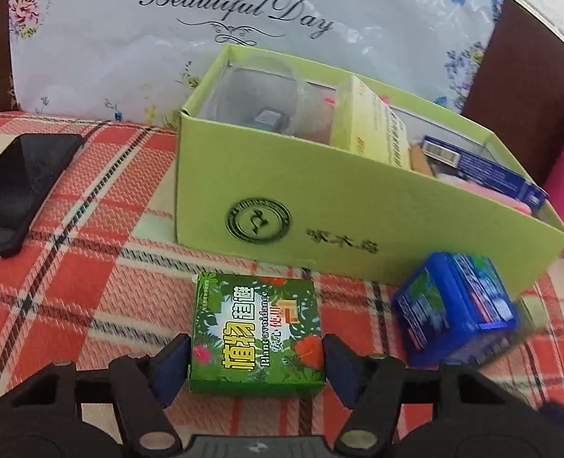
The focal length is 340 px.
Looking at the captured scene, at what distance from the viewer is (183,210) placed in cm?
18.2

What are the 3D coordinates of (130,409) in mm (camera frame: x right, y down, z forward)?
(-34, 41, 65)

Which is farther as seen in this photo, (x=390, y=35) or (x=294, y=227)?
(x=390, y=35)

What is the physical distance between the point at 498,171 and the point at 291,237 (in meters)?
0.171

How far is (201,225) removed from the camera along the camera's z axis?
7.46 inches

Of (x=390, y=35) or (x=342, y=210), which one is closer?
(x=342, y=210)

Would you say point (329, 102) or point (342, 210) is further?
point (329, 102)

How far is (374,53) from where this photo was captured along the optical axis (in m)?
0.281

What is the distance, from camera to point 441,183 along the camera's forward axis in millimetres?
165

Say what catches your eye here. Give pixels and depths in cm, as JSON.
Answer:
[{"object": "black phone", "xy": [8, 189], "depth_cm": 18.9}, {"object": "lime-green storage box", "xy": [308, 204], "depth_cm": 17.9}, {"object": "green leaf-printed box", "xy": [257, 332], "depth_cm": 14.1}, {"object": "red plaid cloth", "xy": [31, 315], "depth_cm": 14.0}]

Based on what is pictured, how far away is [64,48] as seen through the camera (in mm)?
260

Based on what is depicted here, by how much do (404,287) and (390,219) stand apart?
4.7 centimetres

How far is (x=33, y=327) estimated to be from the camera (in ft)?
0.447

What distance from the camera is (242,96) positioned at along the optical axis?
0.289m

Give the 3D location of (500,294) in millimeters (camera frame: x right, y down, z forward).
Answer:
(132, 36, 172)

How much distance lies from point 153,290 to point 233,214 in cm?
6.0

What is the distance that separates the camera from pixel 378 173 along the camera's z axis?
163mm

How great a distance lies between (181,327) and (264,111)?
20.3 cm
